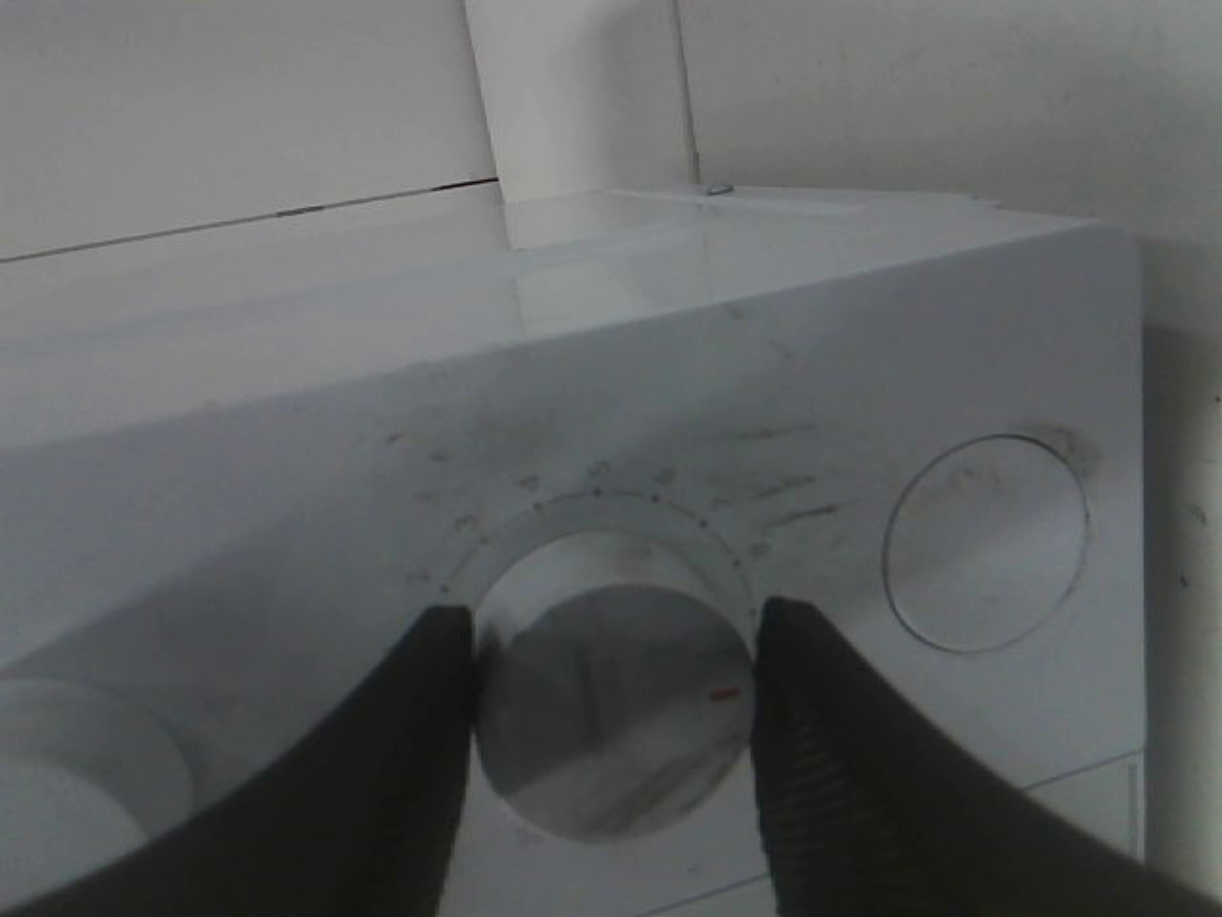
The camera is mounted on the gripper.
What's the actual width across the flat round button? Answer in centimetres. 3.6
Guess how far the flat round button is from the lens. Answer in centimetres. 14.9
